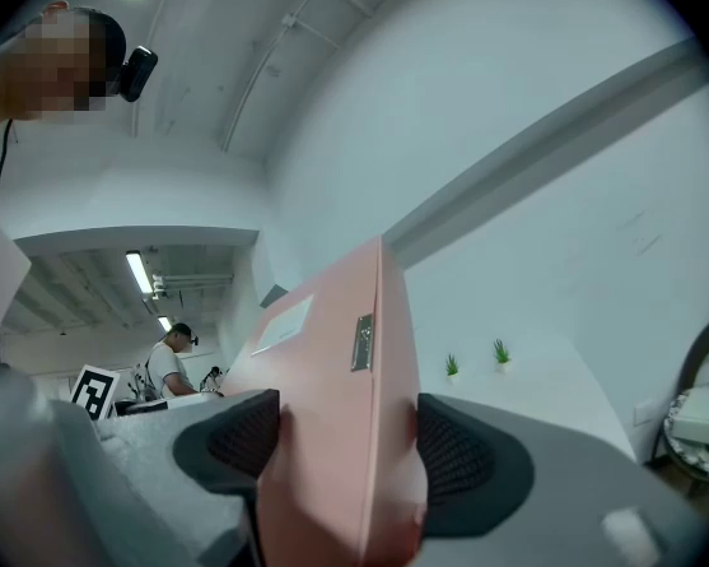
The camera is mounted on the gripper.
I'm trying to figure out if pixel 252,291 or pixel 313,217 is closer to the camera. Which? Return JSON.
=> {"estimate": "pixel 313,217"}
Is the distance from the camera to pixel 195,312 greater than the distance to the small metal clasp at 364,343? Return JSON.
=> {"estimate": true}
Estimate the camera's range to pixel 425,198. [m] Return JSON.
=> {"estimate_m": 0.72}
